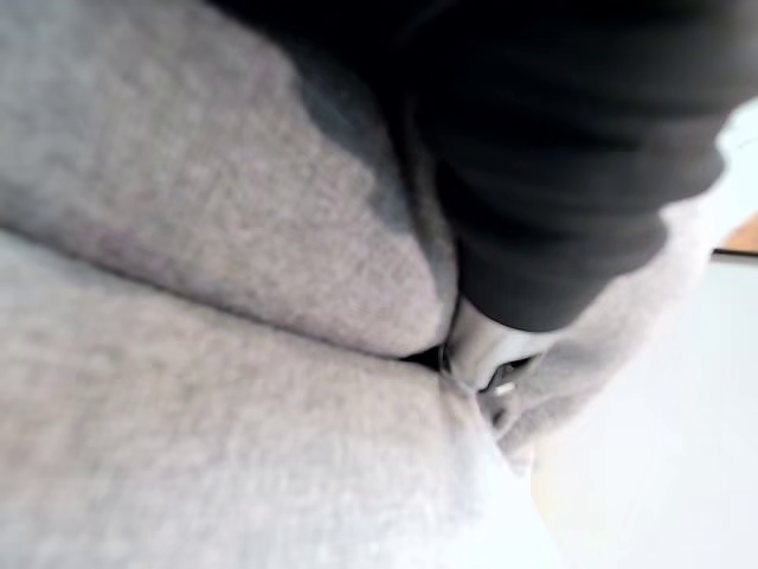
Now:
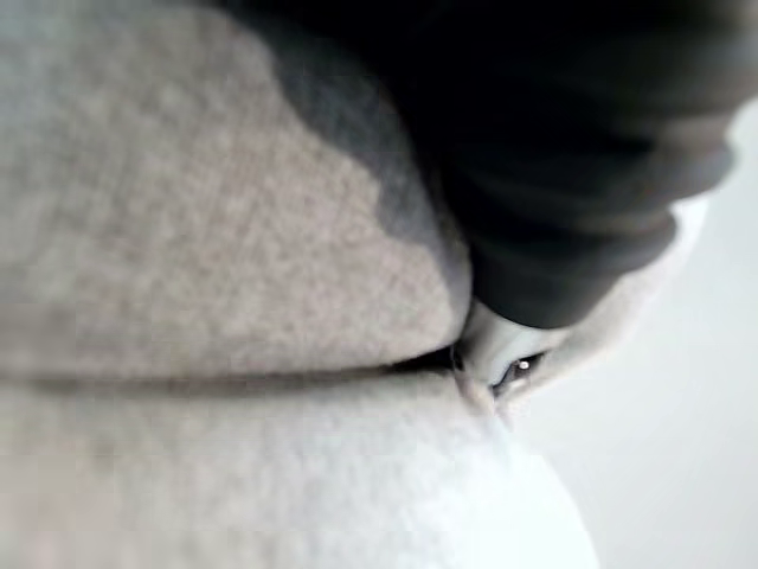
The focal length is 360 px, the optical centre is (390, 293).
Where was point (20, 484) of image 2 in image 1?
out of view
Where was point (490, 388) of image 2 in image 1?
on the gripper
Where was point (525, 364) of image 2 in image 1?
on the gripper
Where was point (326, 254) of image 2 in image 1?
moved
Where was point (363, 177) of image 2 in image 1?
moved
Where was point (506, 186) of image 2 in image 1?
on the gripper
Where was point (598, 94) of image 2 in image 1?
on the gripper
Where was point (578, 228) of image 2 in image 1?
on the gripper
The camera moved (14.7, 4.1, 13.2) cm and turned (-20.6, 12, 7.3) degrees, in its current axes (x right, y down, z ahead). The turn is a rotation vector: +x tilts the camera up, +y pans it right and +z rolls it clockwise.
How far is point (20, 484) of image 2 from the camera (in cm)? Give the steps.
Same point in image 1: out of view, so can't triangulate
Depth ≈ 4.7 cm
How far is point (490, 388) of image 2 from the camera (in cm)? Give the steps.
Same point in image 1: it moves with the camera, so can't triangulate
Depth ≈ 9.3 cm
